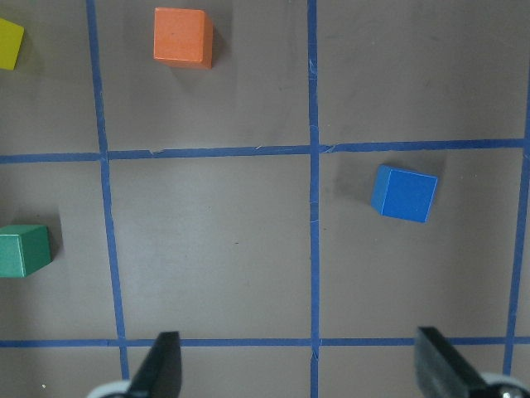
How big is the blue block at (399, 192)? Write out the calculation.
Actual size ≈ 6.3 cm
Opposite edges: (374, 187), (432, 200)
Size in pixels = √((432 − 374)² + (200 − 187)²) = 59 px
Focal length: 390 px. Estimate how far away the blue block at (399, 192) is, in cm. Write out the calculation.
Depth = focal length × actual size / size in pixels = 390 × 6.3 / 59 = 41.6 cm
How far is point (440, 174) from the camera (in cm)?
43.7
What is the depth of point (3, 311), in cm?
49.2
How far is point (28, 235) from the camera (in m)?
0.436
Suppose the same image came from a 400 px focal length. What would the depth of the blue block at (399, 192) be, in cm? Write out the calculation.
Depth = focal length × actual size / size in pixels = 400 × 6.3 / 59 = 42.7 cm
